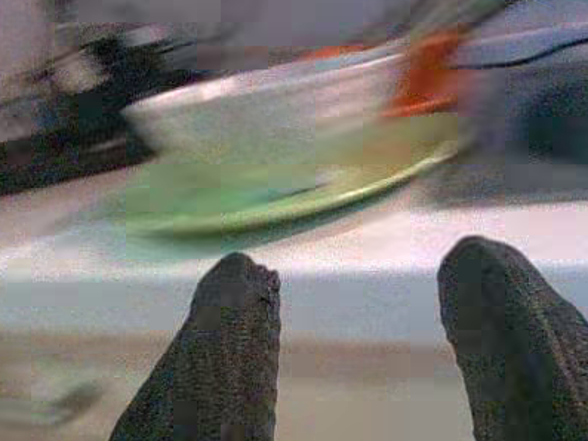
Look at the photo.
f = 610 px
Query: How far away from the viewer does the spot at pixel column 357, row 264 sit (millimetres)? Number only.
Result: 232
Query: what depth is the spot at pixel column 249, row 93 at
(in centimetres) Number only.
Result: 28
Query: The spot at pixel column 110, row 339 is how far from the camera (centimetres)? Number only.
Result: 30
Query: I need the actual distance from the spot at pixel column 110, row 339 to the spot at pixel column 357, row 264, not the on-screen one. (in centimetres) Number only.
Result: 14
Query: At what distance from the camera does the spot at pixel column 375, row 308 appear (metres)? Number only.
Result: 0.23
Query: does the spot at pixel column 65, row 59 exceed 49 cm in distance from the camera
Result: yes
